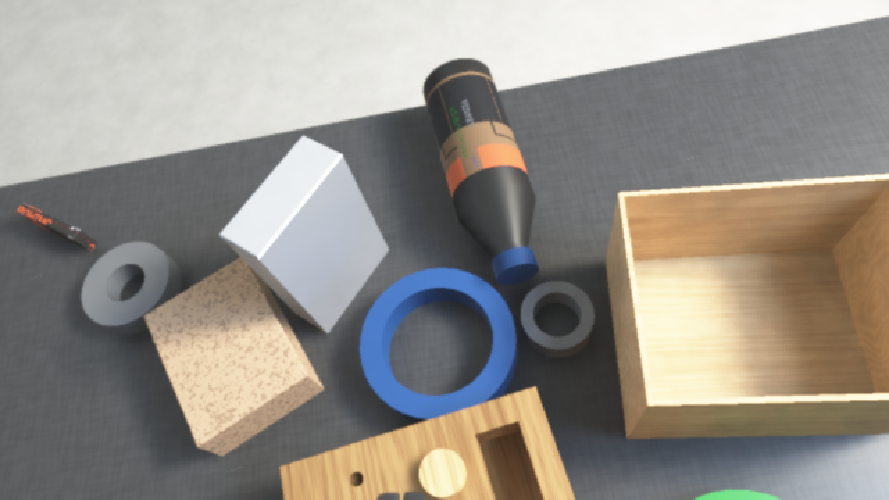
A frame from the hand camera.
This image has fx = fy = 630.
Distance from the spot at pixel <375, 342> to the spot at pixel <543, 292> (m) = 0.120
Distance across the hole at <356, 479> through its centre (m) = 0.008
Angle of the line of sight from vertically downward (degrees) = 28
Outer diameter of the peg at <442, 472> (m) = 0.025
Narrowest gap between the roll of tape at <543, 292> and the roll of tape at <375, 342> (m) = 0.005
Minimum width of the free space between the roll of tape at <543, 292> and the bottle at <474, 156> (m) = 0.007
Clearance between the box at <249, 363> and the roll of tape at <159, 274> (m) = 0.014
